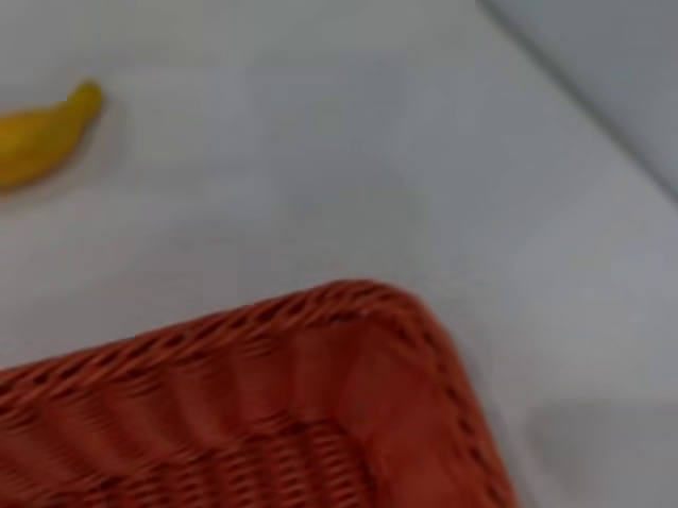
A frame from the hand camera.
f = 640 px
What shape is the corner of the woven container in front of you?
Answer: Rounded
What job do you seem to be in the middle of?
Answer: Possibly putting items into a basket
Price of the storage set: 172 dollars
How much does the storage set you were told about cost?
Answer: 172 dollars
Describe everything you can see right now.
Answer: A red woven basket with a braided rim fills the lower left of the view, and the part of it in view looks empty. A yellow object that looks like a banana is partly visible at the left edge. Both are on a plain pale grey-white surface, and the picture is a bit blurry.
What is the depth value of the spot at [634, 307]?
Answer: Roughly 369mm.
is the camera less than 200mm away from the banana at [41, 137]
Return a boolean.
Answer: False
